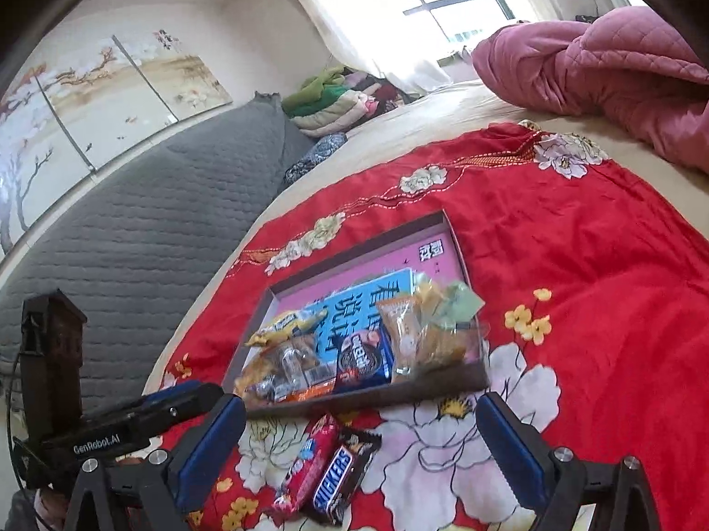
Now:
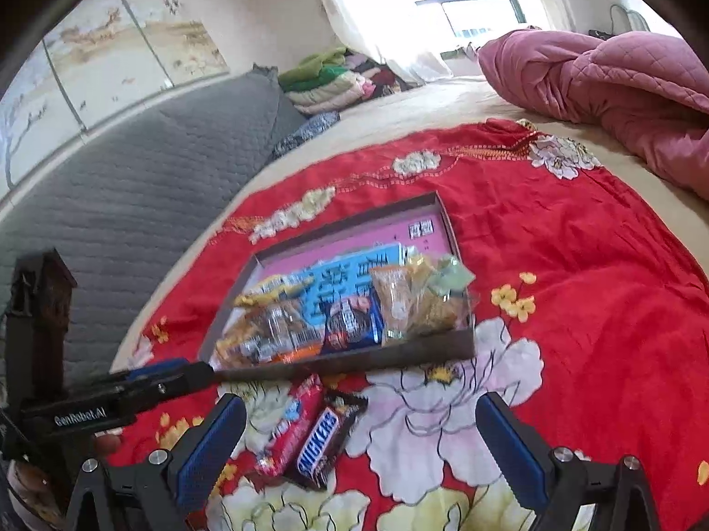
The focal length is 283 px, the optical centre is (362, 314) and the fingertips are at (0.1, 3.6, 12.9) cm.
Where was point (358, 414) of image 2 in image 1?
[372, 451]
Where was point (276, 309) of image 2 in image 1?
[288, 347]
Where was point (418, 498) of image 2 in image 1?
out of view
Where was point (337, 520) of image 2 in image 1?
out of view
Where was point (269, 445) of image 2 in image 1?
[286, 483]
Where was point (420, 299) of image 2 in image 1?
[424, 336]
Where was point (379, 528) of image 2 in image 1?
out of view
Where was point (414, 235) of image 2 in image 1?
[425, 257]
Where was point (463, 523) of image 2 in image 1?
out of view
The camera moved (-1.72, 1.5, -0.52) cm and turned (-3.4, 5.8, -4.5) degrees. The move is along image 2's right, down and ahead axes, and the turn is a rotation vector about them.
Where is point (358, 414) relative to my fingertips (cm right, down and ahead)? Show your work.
In image 1: (372, 451)
Lens distortion: small
Without the rotation = (372, 451) rotated by (3.4, -5.8, 4.5) degrees = (334, 430)
Shift in x = 334 - 358 = -24 px
Pixels from centre = 334 - 362 = -28 px
Depth = (focal length * move right - pixels from centre * move ahead) / shift = (283 * (-1.72) - (-28) * (-0.52)) / (-24) = (-486.76 - 14.56) / (-24) = -501.32 / (-24) = 20.9 cm
Right of the camera ≈ -0.4 cm
Down from the camera ≈ 7.8 cm
Offset = (right, down, depth) - fingertips = (-0.4, 7.8, 20.9) - (0.1, 3.6, 12.9) = (-0.5, 4.2, 8.0) cm
Between the fingers? no
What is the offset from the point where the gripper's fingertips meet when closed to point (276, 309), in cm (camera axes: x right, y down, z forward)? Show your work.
In image 1: (288, 347)
Lens distortion: small
Without the rotation = (288, 347) rotated by (3.4, -5.8, 4.5) degrees = (255, 324)
Shift in x = 255 - 276 = -21 px
Pixels from centre = 255 - 362 = -107 px
Depth = (focal length * move right - pixels from centre * move ahead) / shift = (283 * (-1.72) - (-107) * (-0.52)) / (-21) = (-486.76 - 55.64) / (-21) = -542.4 / (-21) = 25.8 cm
Right of the camera ≈ -8.2 cm
Down from the camera ≈ -0.5 cm
Offset = (right, down, depth) - fingertips = (-8.2, -0.5, 25.8) - (0.1, 3.6, 12.9) = (-8.3, -4.1, 12.9) cm
Between the fingers? no
